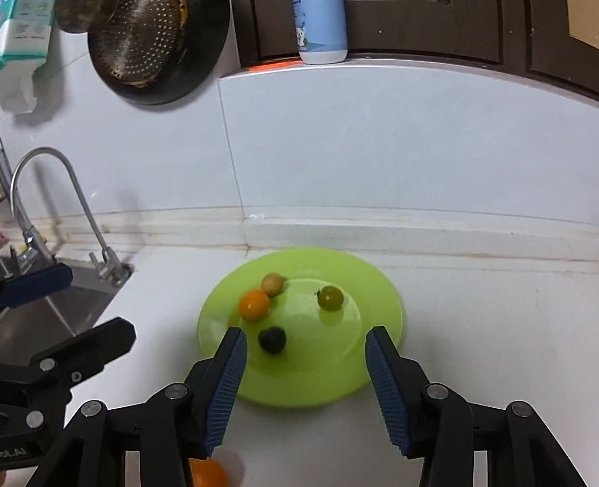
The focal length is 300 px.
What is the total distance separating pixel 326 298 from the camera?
1.037ft

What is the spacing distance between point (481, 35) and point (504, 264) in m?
0.319

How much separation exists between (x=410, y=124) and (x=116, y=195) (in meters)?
0.478

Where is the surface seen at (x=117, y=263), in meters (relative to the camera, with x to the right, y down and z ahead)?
(-0.297, 0.031, 0.427)

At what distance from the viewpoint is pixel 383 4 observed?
0.284 meters

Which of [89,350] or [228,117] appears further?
[228,117]

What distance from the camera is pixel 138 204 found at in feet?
1.524

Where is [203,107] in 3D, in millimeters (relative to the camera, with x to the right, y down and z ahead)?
(-124, -175, 347)

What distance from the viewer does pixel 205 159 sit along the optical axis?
0.391 meters

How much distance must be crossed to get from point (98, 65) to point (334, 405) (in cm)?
48.9

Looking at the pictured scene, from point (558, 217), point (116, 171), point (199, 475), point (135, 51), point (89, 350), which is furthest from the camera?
point (116, 171)

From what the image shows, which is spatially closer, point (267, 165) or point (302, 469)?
point (302, 469)

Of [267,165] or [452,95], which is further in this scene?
[267,165]

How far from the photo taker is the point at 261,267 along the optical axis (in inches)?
14.95

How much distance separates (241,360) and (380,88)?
30.8cm

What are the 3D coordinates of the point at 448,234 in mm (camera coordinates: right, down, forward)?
(198, -13, 367)

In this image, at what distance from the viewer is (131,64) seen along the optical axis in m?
0.281

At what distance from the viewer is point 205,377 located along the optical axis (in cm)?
8.4

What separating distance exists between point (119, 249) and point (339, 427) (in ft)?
1.579

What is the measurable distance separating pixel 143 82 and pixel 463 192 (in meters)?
0.427

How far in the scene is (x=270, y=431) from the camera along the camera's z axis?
22.2 cm

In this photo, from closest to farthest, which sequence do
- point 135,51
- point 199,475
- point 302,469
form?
point 199,475, point 302,469, point 135,51

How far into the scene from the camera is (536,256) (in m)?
0.349
